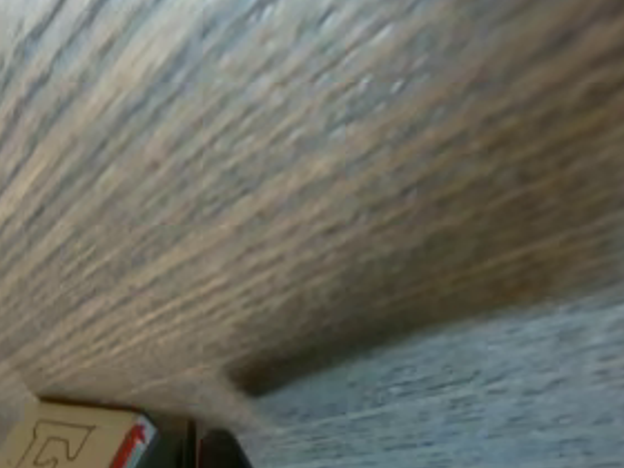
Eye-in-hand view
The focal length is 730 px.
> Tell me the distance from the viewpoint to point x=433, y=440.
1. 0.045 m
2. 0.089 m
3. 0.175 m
2
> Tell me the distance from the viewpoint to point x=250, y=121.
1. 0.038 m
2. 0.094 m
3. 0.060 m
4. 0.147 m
3
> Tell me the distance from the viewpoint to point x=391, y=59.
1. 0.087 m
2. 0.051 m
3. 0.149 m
2
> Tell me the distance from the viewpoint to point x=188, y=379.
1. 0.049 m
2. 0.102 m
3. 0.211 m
2
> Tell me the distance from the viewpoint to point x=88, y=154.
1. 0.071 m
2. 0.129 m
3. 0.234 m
1
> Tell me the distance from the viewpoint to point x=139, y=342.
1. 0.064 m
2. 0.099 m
2
